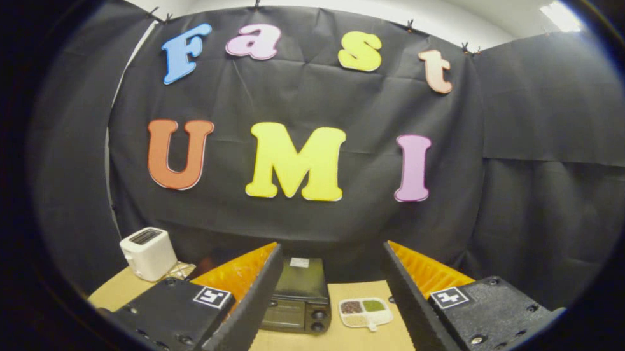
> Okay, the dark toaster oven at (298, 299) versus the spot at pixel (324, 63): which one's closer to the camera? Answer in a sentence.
Looking at the dark toaster oven at (298, 299) and the spot at pixel (324, 63), what sits nearer the lens is the dark toaster oven at (298, 299).
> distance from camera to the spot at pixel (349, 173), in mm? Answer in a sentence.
The camera is separated from the spot at pixel (349, 173) by 737 millimetres.
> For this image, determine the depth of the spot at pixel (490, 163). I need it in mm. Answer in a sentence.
The image puts the spot at pixel (490, 163) at a depth of 689 millimetres.
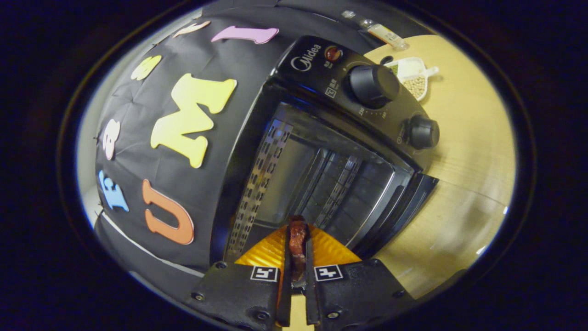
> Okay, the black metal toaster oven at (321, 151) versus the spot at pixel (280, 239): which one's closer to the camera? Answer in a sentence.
Looking at the black metal toaster oven at (321, 151) and the spot at pixel (280, 239), what sits nearer the lens is the spot at pixel (280, 239).
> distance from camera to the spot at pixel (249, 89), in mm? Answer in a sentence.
The camera is separated from the spot at pixel (249, 89) by 420 millimetres.
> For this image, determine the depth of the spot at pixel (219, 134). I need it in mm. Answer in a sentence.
The image puts the spot at pixel (219, 134) at a depth of 427 millimetres.
